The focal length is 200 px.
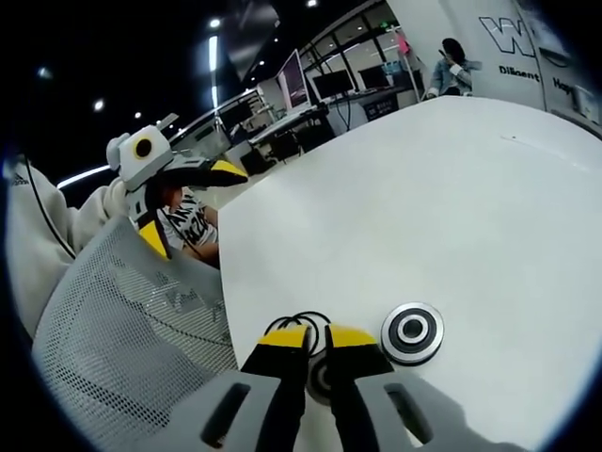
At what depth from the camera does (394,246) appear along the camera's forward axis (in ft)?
0.591

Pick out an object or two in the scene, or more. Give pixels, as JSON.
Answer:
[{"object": "mesh chair", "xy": [123, 312]}]

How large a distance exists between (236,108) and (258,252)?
12.713ft

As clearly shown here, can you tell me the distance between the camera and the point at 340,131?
6.601 ft

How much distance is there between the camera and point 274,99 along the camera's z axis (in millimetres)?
4364

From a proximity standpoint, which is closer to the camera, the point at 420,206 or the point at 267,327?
the point at 267,327

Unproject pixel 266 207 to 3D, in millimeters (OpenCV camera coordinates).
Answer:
(-83, -45, 374)

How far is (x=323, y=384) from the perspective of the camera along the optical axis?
0.096m

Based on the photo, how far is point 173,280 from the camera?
0.210 metres

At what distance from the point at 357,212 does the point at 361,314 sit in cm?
13.6

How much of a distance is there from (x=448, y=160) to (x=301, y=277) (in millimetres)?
283

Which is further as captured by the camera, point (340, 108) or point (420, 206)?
point (340, 108)

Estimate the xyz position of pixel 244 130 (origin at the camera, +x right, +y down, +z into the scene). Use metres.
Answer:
(-1.282, -1.959, 3.372)

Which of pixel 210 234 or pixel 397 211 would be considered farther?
pixel 210 234

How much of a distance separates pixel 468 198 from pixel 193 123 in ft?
19.883

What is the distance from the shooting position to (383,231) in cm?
20.2

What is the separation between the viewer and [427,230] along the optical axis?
0.175 m

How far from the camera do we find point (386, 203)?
0.234m
